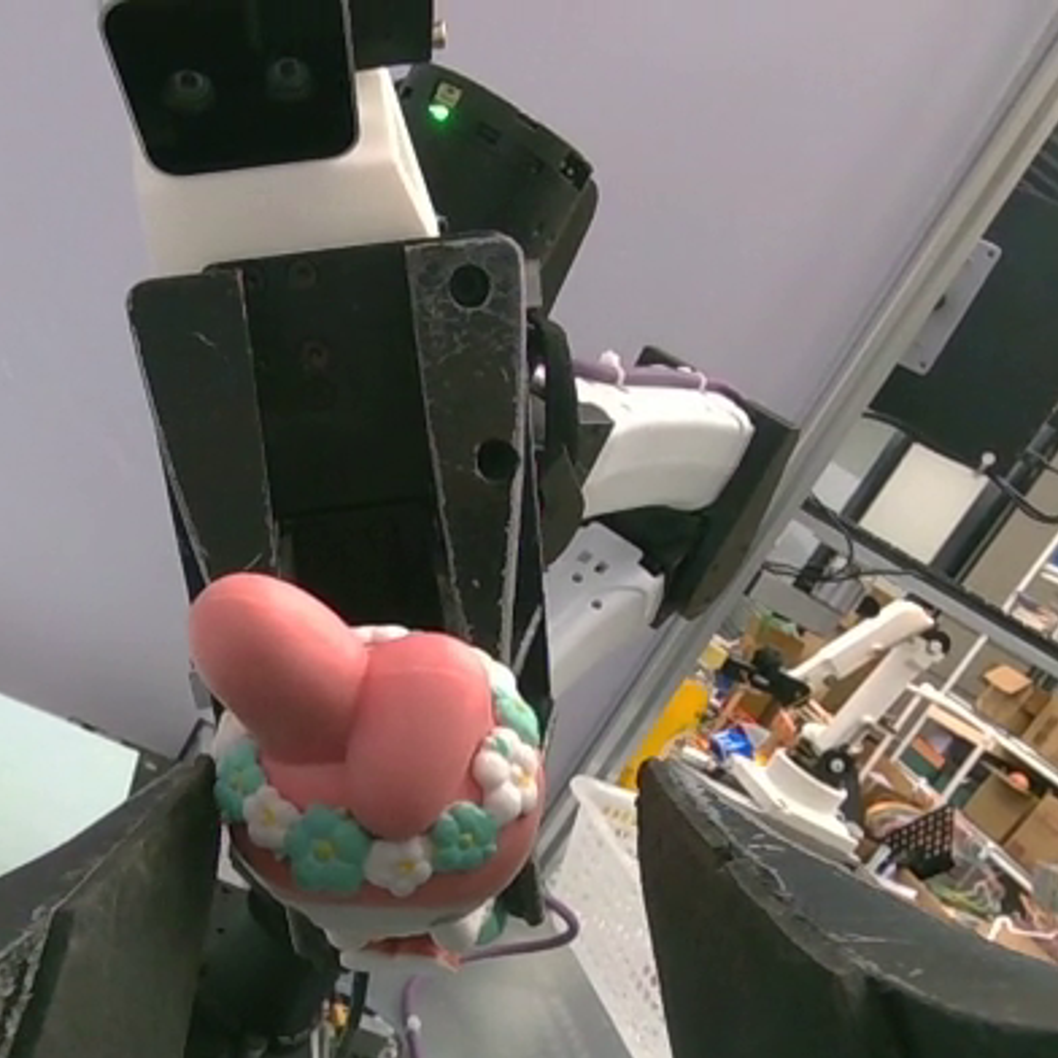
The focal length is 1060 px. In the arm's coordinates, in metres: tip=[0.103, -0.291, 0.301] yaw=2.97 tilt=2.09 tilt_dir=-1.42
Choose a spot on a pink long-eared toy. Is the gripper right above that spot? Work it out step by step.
Pink long-eared toy: pixel (376, 754)
Where the gripper would land: (422, 781)
Offset right in the image ≈ -0.010 m
Offset up in the image ≈ -0.022 m, after correcting for the viewing angle (in raw pixels, the point is above the landing spot)
Image right, in the arm's axes = (cos(yaw), sin(yaw)) = (cos(2.97), sin(2.97)) = (-0.985, 0.171)
Image up, in the arm's axes = (-sin(yaw), cos(yaw)) = (-0.171, -0.985)
Move = offset right · image right + offset up · image up = -0.010 · (-0.985, 0.171) + (-0.022) · (-0.171, -0.985) = (0.014, 0.020) m
Target = tip + move = (0.103, -0.291) + (0.014, 0.020) = (0.117, -0.271) m
Distance to move = √(0.014² + 0.020²) = 0.024 m
Lined up (within 0.02 m)? 0.024 ≥ 0.02, so no
